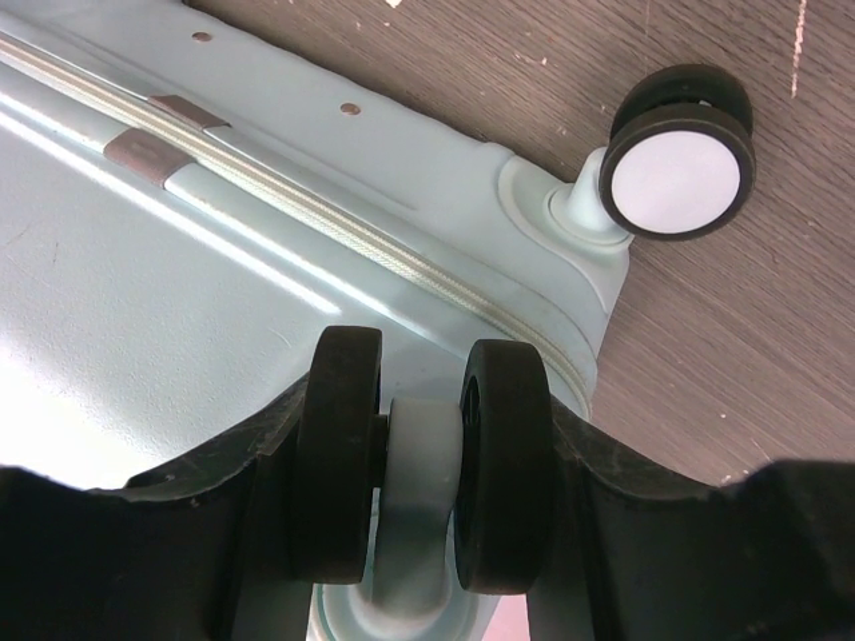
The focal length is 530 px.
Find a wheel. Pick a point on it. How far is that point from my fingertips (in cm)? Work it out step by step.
Where the fingertips would meet: at (420, 382), depth ≈ 14.9 cm
Wheel: at (334, 473), depth ≈ 7.8 cm
Ahead = object depth - fingertip depth = 7.8 - 14.9 = -7.1 cm
Right of the fingertips ≈ -1.2 cm
Down from the fingertips ≈ 0.5 cm
Total distance = √(ahead² + right² + down²) = √((-7.1)² + (-1.2)² + 0.5²) = 7.2 cm
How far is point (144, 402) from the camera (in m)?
0.172
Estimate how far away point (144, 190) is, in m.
0.219
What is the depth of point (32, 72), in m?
0.238
